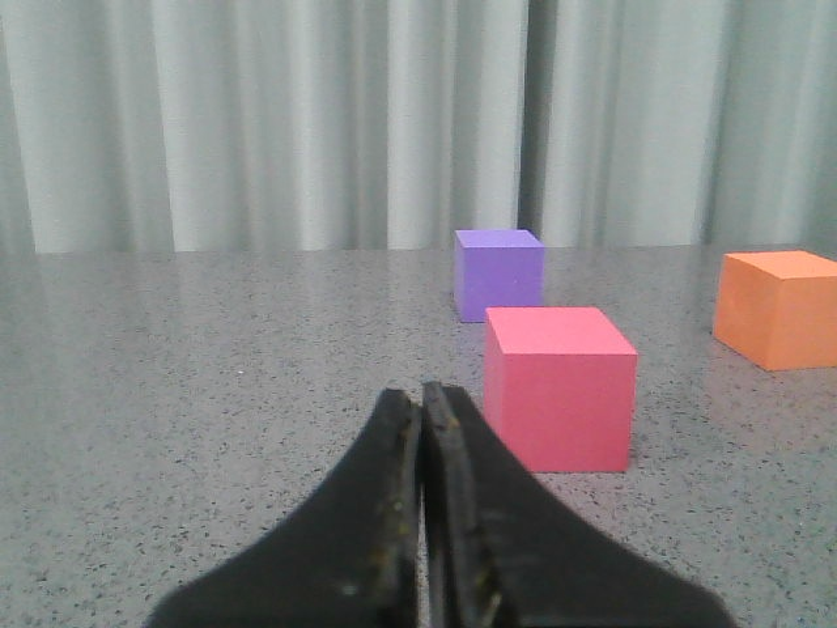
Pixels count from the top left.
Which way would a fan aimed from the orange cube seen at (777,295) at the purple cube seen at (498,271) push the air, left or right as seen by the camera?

left

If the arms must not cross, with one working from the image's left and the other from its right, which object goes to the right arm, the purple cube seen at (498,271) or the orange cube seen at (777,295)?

the orange cube

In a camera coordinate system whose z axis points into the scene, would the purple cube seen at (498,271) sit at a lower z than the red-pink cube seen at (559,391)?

no

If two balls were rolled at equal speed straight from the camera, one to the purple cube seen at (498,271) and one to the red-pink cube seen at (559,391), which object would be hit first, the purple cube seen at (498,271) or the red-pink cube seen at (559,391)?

the red-pink cube

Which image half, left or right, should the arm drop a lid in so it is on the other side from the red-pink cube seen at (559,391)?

left

